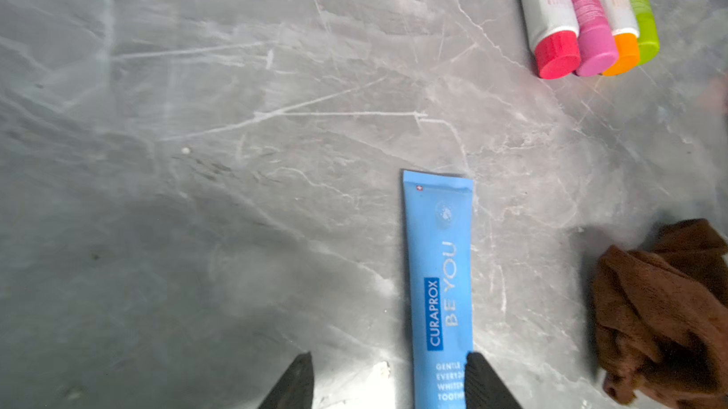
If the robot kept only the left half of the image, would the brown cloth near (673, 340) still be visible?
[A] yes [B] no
B
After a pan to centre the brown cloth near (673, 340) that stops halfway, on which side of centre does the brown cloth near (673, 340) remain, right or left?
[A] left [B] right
B
